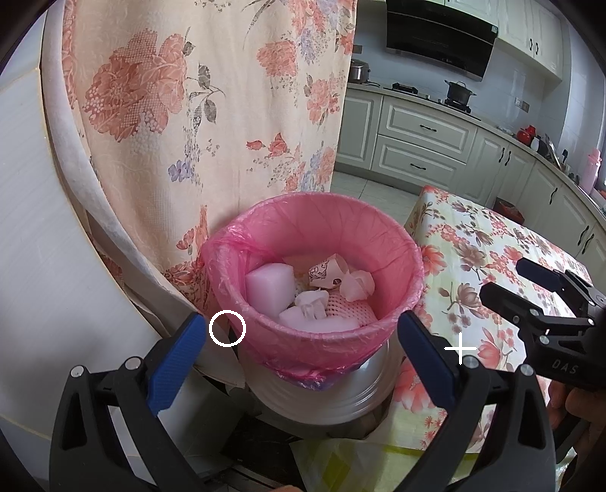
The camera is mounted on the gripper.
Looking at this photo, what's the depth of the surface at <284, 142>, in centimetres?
37.5
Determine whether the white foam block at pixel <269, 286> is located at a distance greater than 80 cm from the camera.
no
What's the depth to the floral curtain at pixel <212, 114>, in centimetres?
23.0
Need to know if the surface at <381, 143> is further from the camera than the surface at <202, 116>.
yes
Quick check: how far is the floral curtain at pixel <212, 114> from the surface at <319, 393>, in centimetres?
42.7
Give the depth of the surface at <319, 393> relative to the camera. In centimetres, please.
32.6
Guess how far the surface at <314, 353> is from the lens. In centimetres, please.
18.9
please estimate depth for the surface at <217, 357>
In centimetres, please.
28.2
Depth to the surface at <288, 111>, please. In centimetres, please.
33.7
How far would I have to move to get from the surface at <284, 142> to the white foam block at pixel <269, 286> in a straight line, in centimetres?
24.3
